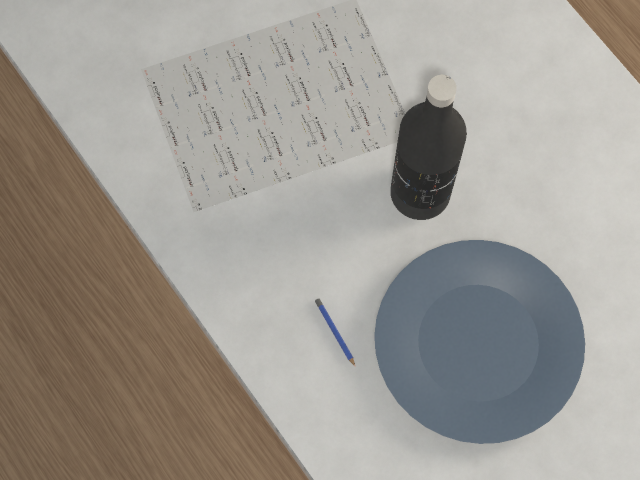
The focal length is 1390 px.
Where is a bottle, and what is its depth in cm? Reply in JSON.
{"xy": [428, 153], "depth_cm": 154.3}
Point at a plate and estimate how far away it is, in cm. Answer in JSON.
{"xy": [479, 341], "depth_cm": 167.4}
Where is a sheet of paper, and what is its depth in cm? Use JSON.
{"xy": [275, 104], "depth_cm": 177.9}
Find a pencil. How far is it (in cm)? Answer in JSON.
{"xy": [335, 331], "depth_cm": 167.4}
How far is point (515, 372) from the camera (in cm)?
166.2
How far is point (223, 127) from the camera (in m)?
1.768
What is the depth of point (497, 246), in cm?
170.0
